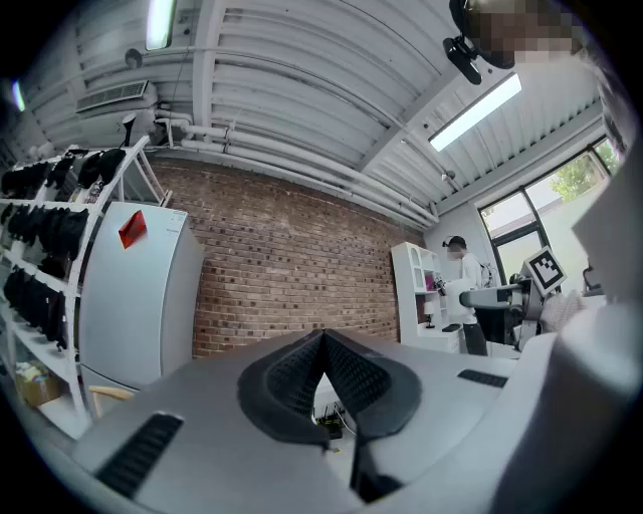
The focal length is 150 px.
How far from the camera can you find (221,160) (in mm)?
1374

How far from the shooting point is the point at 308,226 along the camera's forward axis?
163.4 centimetres

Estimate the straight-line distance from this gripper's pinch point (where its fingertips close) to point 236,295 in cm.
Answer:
125.8

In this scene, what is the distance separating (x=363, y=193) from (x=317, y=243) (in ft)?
3.03

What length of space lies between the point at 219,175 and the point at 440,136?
2285 millimetres

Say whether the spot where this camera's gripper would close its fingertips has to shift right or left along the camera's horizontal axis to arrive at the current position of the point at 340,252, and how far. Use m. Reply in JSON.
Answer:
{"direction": "right", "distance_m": 0.199}

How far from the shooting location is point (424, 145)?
145.2 centimetres

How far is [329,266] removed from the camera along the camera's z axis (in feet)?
5.22

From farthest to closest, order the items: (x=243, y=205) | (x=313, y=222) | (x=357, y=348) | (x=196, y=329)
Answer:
(x=313, y=222)
(x=243, y=205)
(x=196, y=329)
(x=357, y=348)

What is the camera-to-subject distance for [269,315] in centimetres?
119.2

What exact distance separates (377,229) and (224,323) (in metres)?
2.15

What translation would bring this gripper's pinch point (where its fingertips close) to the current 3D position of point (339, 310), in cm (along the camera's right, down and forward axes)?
(16.7, 48.6, 137.4)

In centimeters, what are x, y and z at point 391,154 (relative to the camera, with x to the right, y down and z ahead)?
(92.3, -137.9, 169.0)

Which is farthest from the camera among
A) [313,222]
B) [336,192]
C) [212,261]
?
[336,192]

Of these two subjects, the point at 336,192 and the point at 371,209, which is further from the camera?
the point at 371,209

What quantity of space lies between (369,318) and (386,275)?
0.65 meters

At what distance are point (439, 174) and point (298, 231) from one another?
2.40m

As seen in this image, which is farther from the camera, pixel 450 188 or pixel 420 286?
pixel 450 188

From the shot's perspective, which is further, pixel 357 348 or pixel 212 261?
pixel 212 261

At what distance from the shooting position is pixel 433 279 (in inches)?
77.65

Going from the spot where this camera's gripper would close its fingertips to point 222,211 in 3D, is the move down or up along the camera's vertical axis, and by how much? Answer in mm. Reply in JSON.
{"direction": "up", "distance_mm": 494}

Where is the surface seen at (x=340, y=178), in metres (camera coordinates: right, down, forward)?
(0.218, -0.947, 1.682)

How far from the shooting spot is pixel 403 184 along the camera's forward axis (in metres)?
2.17

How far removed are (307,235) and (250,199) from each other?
2.328 ft

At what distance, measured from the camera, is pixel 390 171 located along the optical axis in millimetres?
1953

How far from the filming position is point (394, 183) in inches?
85.41

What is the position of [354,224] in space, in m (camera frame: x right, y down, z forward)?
(0.428, -0.440, 1.958)
